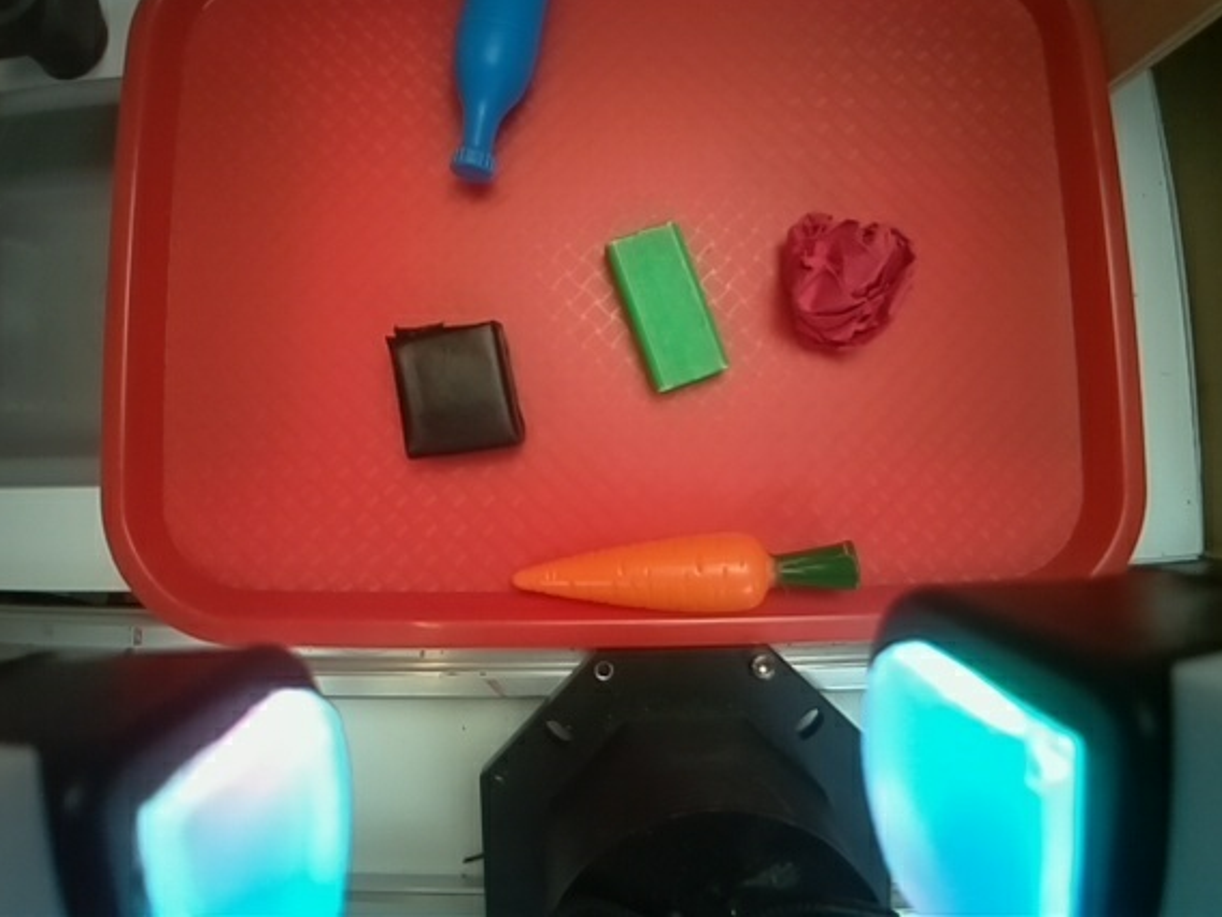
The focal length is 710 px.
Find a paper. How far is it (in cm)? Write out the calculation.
Position in the image: (844, 280)
Endpoints: (832, 349), (854, 220)
Apparent span = sqrt((854 - 832)**2 + (349 - 220)**2) = 131 px
Physical span ~ 5.1 cm
Depth = focal length * physical span / apparent span = 710 * 5.1 / 131 = 27.6 cm
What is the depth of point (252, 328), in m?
0.290
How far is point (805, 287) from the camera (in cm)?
27.4
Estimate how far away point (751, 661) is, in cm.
26.1
